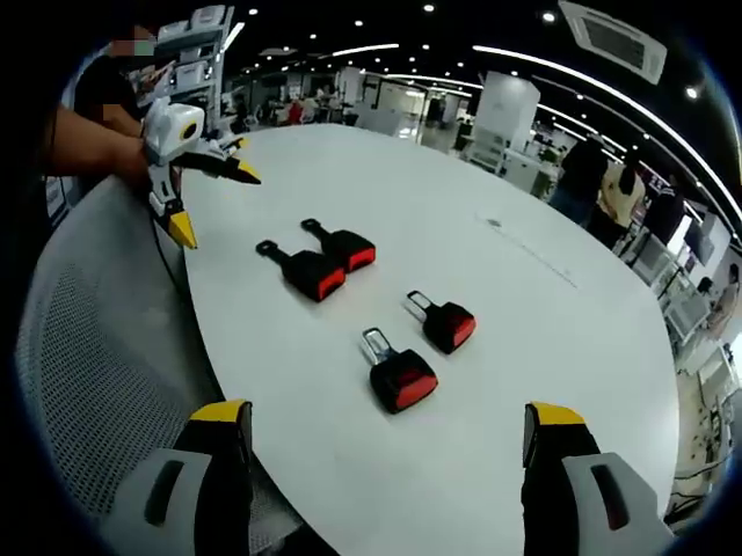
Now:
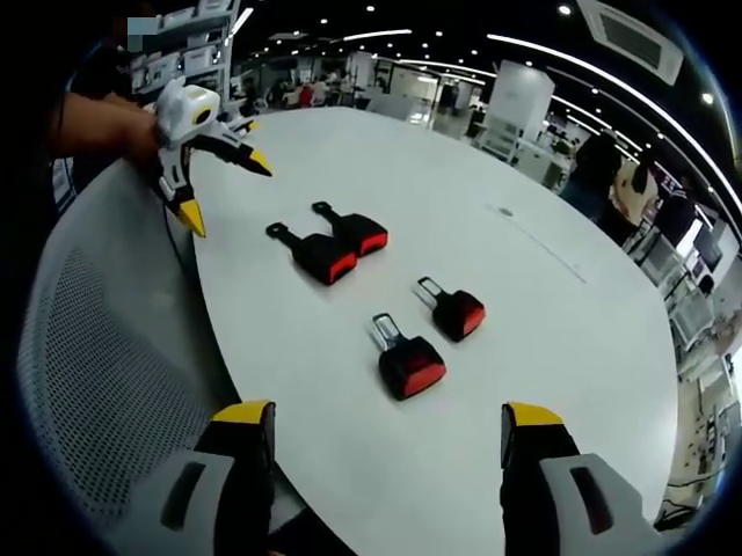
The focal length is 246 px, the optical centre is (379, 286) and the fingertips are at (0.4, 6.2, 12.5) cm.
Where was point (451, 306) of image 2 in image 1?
[441, 318]
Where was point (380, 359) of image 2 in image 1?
[371, 373]
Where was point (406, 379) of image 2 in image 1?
[397, 392]
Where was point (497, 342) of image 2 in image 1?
[490, 351]
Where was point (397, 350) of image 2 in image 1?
[388, 364]
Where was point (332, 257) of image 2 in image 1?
[321, 274]
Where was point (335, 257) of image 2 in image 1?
[324, 274]
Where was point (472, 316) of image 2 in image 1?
[462, 327]
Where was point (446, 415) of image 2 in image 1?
[441, 426]
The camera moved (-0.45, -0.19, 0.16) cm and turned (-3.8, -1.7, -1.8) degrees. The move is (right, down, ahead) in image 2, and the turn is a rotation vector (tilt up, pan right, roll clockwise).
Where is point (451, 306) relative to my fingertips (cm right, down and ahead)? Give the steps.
Match in image 1: (441, 318)
Lens distortion: small
Corrected for the turn = (441, 318) rotated by (3.8, 1.7, 1.8) degrees = (448, 304)
Disparity in x = 448 - 451 = -3 px, too small to triangulate
Depth ≈ 26.8 cm
Right of the camera ≈ 8.1 cm
Down from the camera ≈ 2.2 cm
From the fingertips = (right, down, depth) - fingertips = (8.1, 2.2, 26.8) - (0.4, 6.2, 12.5) = (7.7, -4.0, 14.3) cm
Between the fingers? no
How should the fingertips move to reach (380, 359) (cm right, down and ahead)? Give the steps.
Match in image 1: (371, 373)
Lens distortion: small
Corrected for the turn = (371, 373) rotated by (3.8, 1.7, 1.8) degrees = (376, 355)
Disparity in x = 376 - 380 = -4 px, too small to triangulate
Depth ≈ 22.4 cm
Right of the camera ≈ 0.2 cm
Down from the camera ≈ 6.9 cm
From the fingertips = (right, down, depth) - fingertips = (0.2, 6.9, 22.4) - (0.4, 6.2, 12.5) = (-0.2, 0.7, 9.9) cm
Between the fingers? no
